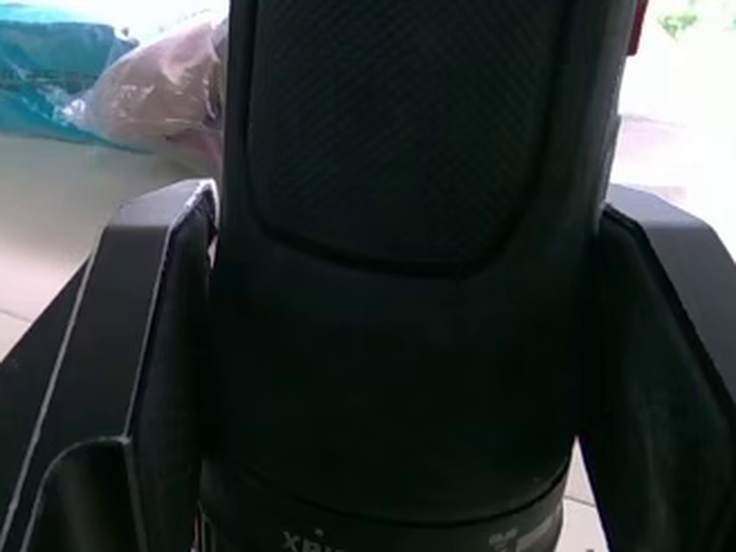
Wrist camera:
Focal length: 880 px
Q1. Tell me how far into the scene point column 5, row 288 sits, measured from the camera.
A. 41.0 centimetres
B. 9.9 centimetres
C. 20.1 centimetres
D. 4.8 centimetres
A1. A

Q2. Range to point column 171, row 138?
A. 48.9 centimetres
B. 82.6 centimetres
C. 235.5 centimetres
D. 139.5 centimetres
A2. A

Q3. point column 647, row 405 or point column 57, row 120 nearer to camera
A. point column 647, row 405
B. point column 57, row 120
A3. A

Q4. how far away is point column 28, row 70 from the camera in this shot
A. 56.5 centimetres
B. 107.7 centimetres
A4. A

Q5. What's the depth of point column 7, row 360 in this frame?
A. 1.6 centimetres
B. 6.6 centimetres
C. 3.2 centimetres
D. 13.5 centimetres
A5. B

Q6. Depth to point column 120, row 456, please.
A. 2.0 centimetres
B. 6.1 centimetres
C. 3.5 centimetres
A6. B

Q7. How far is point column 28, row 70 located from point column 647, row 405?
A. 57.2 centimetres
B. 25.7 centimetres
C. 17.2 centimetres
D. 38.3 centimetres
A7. A

